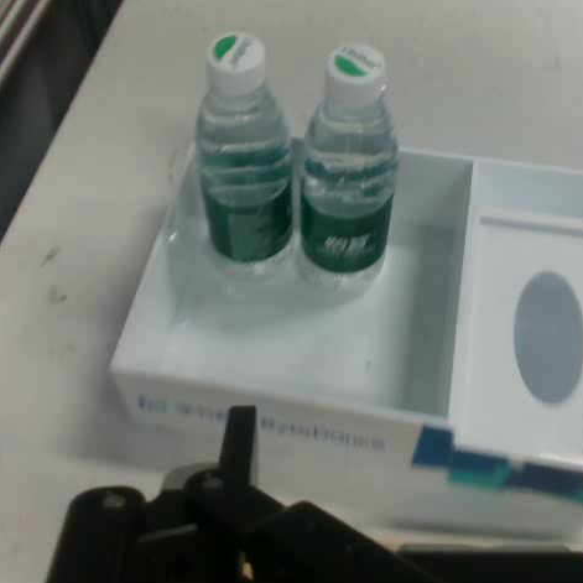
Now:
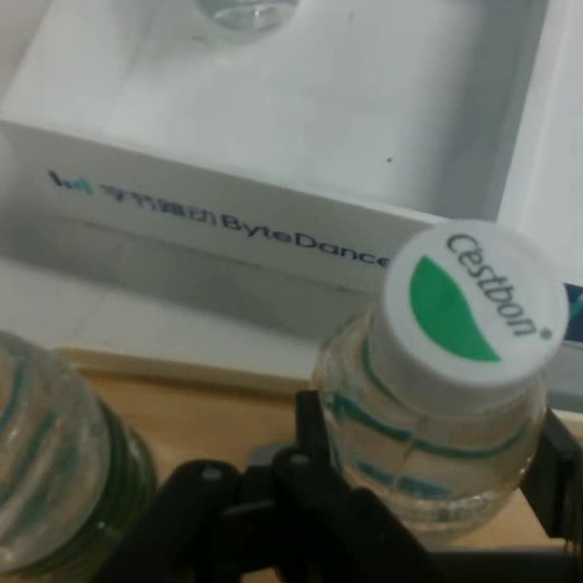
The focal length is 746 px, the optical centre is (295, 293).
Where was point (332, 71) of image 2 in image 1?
[321, 303]
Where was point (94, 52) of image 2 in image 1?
[159, 309]
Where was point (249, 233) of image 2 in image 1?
[280, 431]
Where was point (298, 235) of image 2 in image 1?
[315, 429]
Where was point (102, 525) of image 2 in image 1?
out of view
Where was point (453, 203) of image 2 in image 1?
[417, 393]
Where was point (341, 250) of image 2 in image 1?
[345, 439]
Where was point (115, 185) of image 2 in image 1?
[186, 404]
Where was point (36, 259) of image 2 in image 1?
[121, 459]
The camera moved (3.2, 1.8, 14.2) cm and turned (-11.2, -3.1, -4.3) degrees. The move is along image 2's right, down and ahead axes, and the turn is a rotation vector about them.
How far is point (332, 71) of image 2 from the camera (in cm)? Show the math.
Match in image 1: (321, 303)
Lens distortion: small
Without the rotation = (321, 303) rotated by (11.2, 3.1, 4.3) degrees = (367, 159)
Parallax in y = 159 - 71 = 88 px
Pixels from centre = 159 - 293 = -134 px
Depth = (focal length * move down - pixels from centre * move ahead) / parallax = (746 * 1.8 - (-134) * 14.2) / 88 = (1342.8 - (-1902.8)) / 88 = 3245.6 / 88 = 36.9 cm
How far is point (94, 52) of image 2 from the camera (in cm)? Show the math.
Match in image 1: (159, 309)
Lens distortion: small
Without the rotation = (159, 309) rotated by (11.2, 3.1, 4.3) degrees = (203, 154)
Parallax in x = 203 - 94 = 109 px
Pixels from centre = 203 - 295 = -92 px
Depth = (focal length * move right - pixels from centre * move ahead) / parallax = (746 * 3.2 - (-92) * 14.2) / 109 = (2387.2 - (-1306.4)) / 109 = 3693.6 / 109 = 33.9 cm
